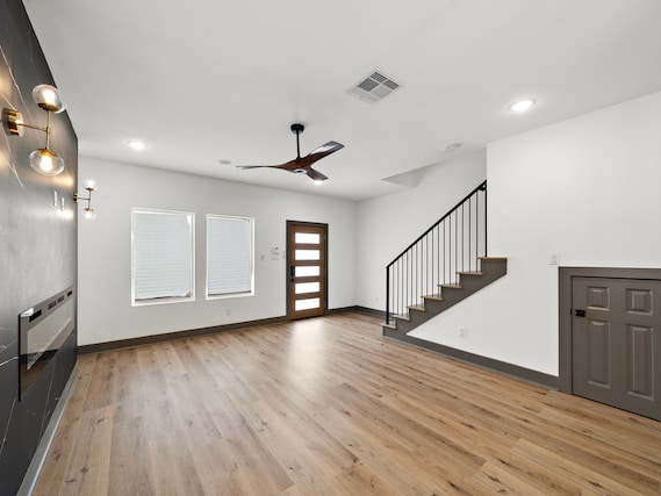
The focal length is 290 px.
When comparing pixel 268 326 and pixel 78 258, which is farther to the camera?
pixel 268 326

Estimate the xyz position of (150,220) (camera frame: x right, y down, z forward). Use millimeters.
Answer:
(-3165, -487, 4939)

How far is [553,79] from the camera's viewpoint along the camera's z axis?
2.56 meters

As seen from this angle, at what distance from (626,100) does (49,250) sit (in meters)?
5.53

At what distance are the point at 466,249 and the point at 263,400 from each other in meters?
4.26

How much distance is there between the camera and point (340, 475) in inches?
77.4

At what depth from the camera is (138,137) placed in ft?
12.0

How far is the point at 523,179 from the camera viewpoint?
3.61m

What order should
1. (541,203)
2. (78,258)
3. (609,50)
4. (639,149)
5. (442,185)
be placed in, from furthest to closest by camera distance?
(442,185) → (78,258) → (541,203) → (639,149) → (609,50)

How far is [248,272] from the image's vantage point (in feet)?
19.7

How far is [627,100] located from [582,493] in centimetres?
347

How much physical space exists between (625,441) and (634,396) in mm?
707

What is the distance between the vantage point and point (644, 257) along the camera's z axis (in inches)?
111

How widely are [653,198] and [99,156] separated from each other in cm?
683

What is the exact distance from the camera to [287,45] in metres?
2.10

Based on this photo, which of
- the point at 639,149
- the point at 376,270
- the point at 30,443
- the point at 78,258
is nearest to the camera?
the point at 30,443

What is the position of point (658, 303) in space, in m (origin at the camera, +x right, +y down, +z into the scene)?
(3.05, 0.52, 2.75)

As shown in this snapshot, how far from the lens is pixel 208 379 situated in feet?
11.4

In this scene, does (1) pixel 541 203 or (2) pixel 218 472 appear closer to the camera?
(2) pixel 218 472

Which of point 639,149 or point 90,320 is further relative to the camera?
point 90,320

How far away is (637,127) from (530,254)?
1.54m

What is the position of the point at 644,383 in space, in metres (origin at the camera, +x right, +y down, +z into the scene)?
(2.97, 1.29, 2.80)

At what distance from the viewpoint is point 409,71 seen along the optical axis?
2.42m
